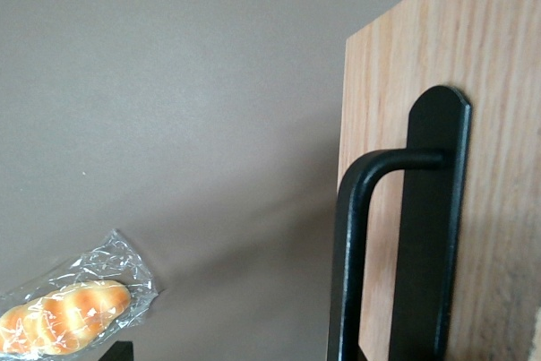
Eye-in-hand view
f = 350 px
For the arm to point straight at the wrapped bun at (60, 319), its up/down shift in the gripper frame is 0.07 metres down.
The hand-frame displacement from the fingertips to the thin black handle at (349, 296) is 0.04 metres to the right, 0.04 metres up and 0.05 metres back.
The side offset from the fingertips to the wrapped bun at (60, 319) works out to 0.17 metres to the left.
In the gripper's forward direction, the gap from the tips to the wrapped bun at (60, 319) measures 0.15 metres.
